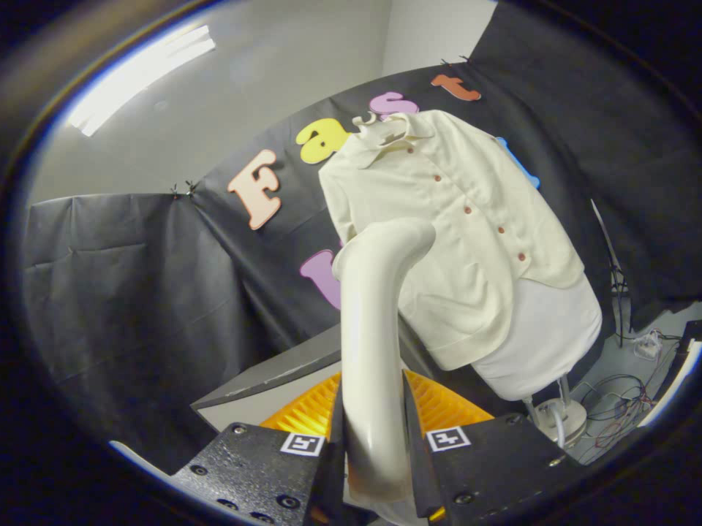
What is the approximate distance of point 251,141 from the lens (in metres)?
0.941

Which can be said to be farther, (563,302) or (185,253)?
(185,253)

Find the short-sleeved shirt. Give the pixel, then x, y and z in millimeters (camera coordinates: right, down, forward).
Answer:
[442,211], at (175, -117, 430)

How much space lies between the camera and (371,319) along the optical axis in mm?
128

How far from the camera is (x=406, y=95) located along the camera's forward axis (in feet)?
2.698

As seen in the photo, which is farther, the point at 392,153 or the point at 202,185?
the point at 202,185

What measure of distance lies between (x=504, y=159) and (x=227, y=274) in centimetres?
93.5

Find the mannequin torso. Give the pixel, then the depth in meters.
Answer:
(545, 337), 0.330 meters

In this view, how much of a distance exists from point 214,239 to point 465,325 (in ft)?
3.109

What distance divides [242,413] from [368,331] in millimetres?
407

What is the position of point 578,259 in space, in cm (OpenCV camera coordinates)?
(46.4, -1.5, 32.6)

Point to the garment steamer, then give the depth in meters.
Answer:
(374, 329), 0.124 meters

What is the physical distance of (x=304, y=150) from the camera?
872 millimetres

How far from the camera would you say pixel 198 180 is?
3.229 feet

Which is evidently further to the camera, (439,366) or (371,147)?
(371,147)

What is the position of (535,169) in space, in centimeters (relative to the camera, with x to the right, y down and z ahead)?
(71.8, -44.5, 67.5)

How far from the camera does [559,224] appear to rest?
351 millimetres

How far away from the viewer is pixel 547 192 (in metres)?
0.658

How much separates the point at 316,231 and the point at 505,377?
755 mm

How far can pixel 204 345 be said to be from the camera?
0.598 metres
